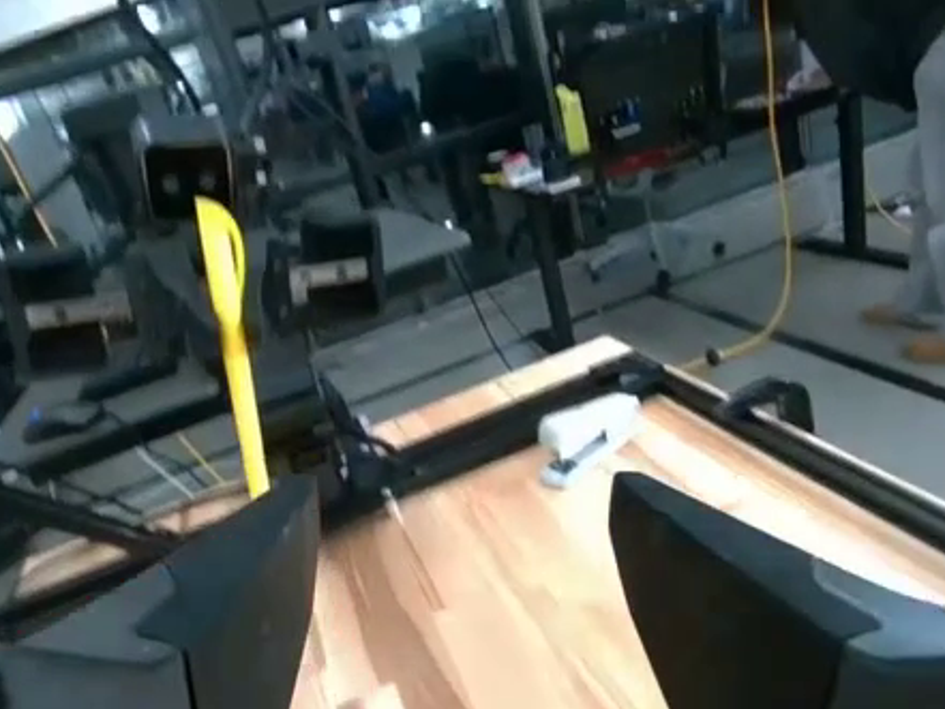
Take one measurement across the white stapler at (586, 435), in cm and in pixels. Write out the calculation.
Actual size ≈ 5.6 cm
Endpoints: (568, 410), (602, 457)
Size in the image = √((602 − 568)² + (457 − 410)²) = 58 px
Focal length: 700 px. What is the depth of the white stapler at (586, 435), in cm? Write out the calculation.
Depth = focal length × actual size ÷ size in the image = 700 × 5.6 ÷ 58 = 67.6 cm
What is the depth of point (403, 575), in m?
0.59
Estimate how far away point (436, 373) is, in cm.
324.3
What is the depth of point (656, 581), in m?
0.09
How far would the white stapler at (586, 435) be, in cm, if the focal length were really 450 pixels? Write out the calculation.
Depth = focal length × actual size ÷ size in the image = 450 × 5.6 ÷ 58 = 43.4 cm
